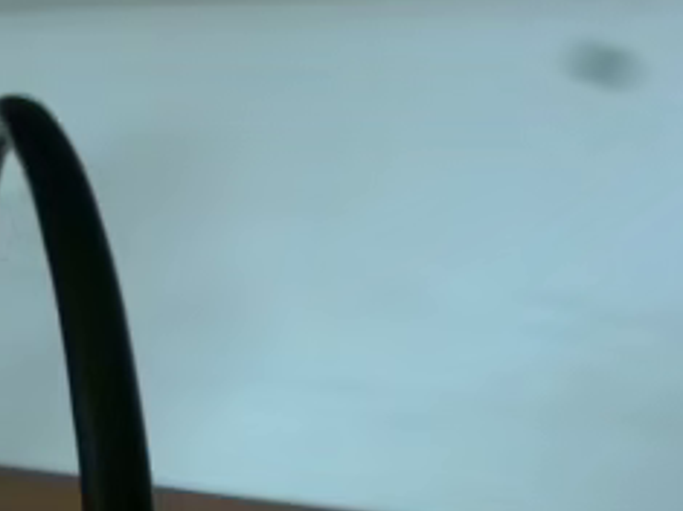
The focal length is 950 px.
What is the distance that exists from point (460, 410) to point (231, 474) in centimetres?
16.8

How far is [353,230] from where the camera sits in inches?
18.51

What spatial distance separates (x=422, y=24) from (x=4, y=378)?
36.1cm

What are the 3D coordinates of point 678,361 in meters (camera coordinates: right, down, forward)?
(0.160, 0.053, 0.502)

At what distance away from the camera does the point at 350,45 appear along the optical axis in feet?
1.33

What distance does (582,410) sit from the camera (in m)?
0.53

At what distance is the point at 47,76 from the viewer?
1.405ft

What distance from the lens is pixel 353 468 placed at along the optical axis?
0.60 metres

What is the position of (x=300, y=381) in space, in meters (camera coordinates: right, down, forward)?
(-0.025, 0.073, 0.549)

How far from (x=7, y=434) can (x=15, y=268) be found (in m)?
0.17

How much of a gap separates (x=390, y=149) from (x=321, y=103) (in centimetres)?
3.8

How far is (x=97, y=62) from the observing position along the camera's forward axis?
0.42m

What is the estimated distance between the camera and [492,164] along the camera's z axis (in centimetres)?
43.6

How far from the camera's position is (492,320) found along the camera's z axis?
49.8 cm

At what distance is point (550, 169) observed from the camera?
43.4 cm

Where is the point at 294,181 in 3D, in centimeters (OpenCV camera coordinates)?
(-2.4, -3.5, 45.4)

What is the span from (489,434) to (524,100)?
0.719ft

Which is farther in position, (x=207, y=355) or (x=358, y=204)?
(x=207, y=355)

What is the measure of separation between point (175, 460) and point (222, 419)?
0.06 meters
